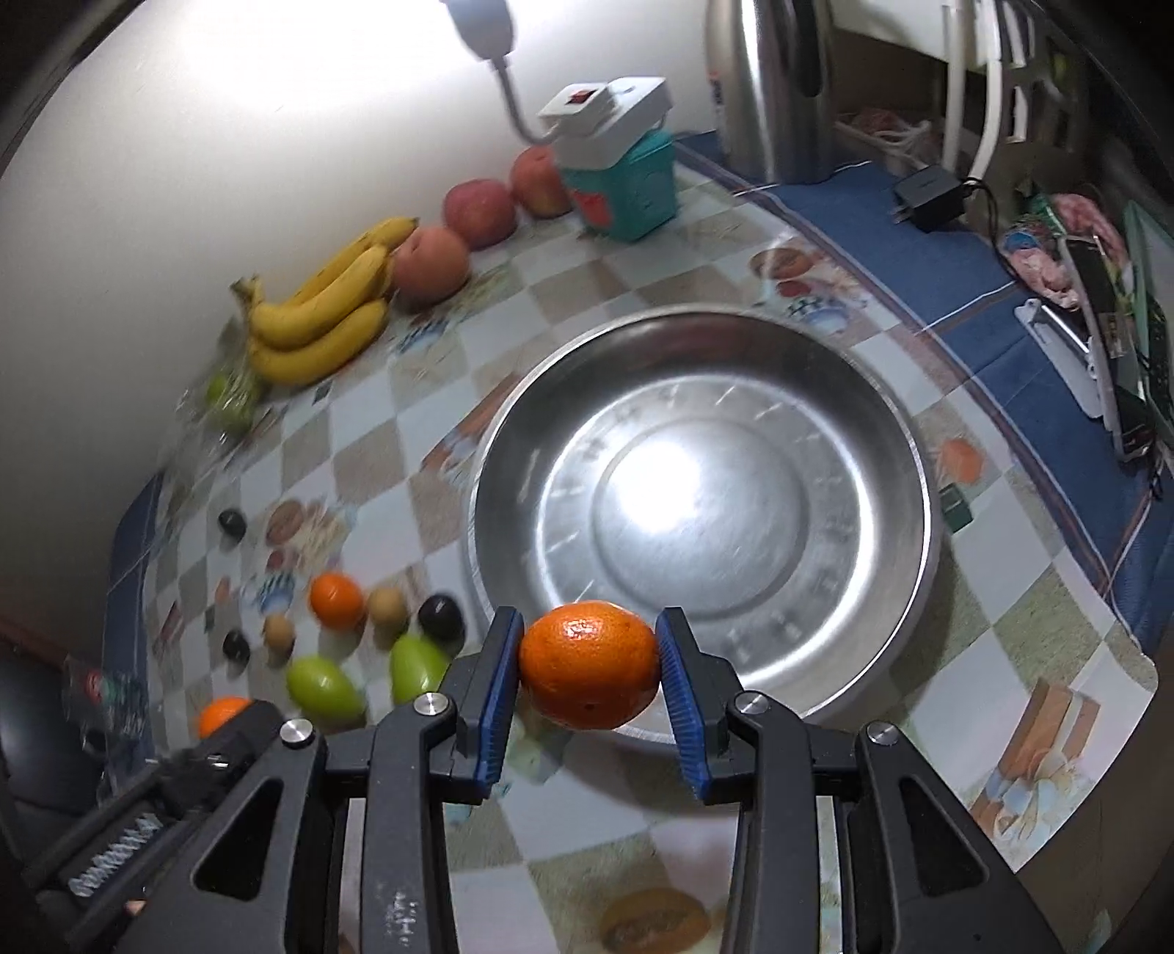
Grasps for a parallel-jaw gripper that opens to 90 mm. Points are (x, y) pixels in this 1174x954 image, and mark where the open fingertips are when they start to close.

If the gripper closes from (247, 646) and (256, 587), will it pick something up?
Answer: No

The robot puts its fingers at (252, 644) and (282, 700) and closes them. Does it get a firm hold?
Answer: No

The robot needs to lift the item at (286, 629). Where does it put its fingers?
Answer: [[271, 608], [305, 658]]

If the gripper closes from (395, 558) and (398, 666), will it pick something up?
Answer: Yes

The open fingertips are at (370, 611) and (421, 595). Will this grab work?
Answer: Yes

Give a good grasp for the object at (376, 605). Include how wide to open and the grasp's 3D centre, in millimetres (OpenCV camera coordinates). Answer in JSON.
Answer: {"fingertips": [[379, 660], [412, 561]], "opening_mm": 63, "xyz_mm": [-112, 62, 245]}

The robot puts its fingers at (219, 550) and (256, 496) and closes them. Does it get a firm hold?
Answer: Yes

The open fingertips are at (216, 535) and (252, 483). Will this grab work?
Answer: No

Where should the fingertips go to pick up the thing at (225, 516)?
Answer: [[225, 557], [251, 494]]

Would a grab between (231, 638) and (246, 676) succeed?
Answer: Yes

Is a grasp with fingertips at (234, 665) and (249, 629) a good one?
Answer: Yes

